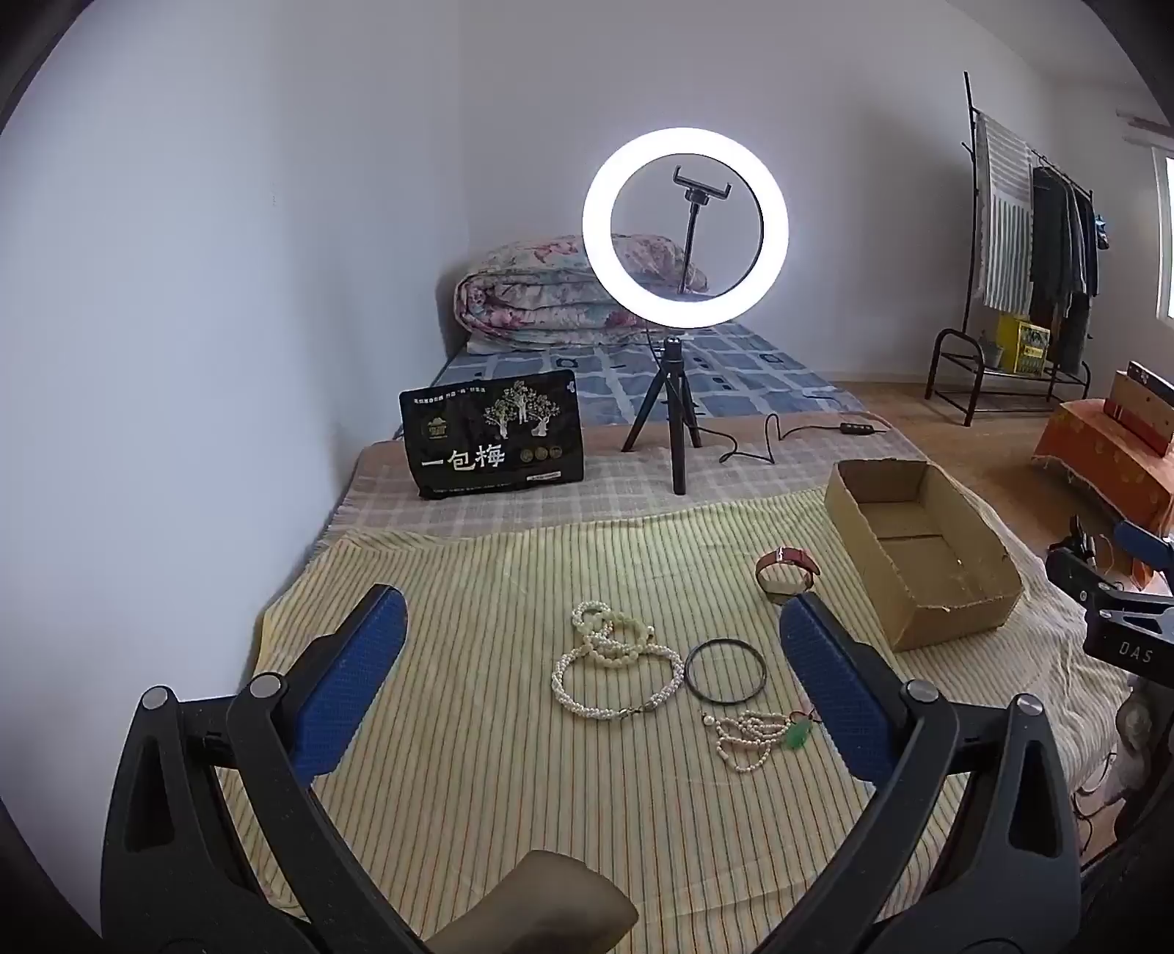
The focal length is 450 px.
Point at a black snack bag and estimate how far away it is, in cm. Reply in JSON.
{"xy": [503, 432], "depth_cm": 58.6}
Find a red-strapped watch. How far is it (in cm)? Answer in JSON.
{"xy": [789, 555], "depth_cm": 39.0}
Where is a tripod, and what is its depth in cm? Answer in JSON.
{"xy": [670, 369], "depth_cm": 59.0}
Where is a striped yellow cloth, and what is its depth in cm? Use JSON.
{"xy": [467, 770], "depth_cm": 26.8}
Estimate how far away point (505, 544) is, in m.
0.499
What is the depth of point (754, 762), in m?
0.266
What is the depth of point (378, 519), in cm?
55.0
